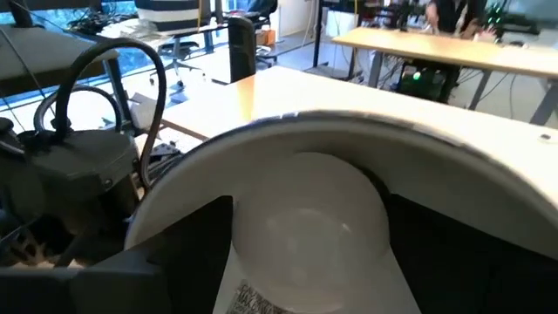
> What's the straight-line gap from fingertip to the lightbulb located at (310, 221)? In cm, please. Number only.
2.1
